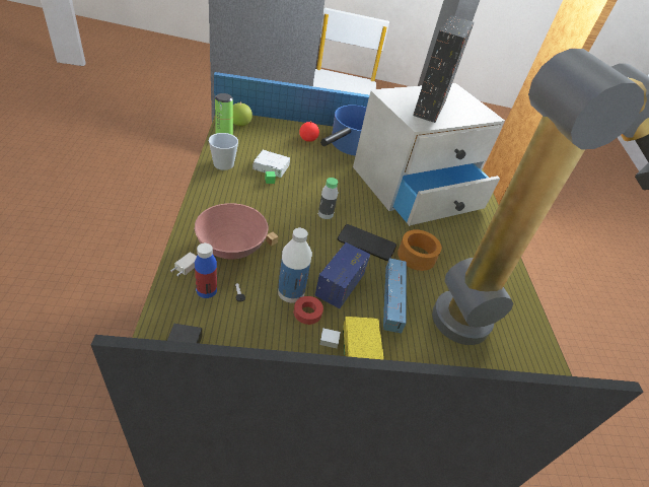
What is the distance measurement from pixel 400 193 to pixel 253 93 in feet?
2.140

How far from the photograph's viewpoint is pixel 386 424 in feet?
2.968

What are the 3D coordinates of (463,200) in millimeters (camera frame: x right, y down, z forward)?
(399, -123, 1284)

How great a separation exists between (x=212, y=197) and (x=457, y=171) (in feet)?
2.497

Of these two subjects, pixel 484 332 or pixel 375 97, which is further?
pixel 375 97

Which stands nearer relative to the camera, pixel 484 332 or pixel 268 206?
pixel 484 332

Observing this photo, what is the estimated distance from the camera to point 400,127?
1.172 m

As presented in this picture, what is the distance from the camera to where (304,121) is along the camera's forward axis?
161.0 centimetres

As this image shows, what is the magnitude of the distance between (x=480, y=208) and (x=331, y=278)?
0.615 metres

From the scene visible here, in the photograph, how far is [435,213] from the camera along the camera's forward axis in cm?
126.6

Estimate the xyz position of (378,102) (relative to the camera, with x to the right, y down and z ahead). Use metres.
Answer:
(0.149, -0.387, 1.236)

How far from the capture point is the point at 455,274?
0.968m

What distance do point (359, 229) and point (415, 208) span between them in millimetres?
160

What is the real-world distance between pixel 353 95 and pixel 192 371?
1.111m

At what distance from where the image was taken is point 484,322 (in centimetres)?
95.8

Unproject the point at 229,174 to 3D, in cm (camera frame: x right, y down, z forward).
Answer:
(-27.8, -20.3, 131.4)

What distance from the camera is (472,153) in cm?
126.7

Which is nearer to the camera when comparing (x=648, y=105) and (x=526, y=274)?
(x=648, y=105)

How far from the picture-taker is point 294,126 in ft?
5.130

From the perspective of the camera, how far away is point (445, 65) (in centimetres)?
107.8

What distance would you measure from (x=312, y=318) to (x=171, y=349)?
1.066 feet
